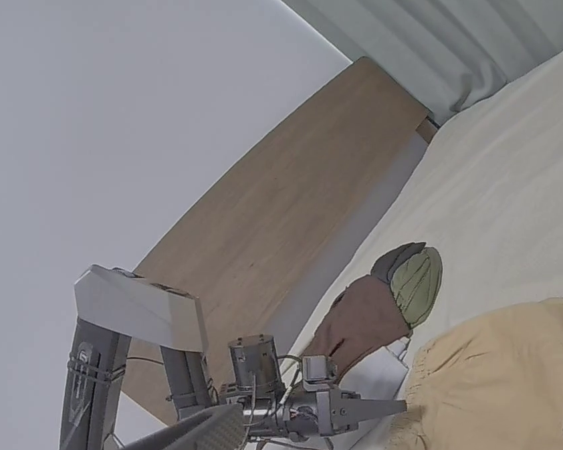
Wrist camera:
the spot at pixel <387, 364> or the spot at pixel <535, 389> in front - the spot at pixel <535, 389>
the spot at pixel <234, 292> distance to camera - 41 in
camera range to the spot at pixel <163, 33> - 51 in
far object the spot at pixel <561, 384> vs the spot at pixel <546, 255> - the spot at pixel <546, 255>
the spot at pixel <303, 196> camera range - 47 in
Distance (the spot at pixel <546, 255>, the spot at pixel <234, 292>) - 34 in
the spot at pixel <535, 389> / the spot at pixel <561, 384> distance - 1 in
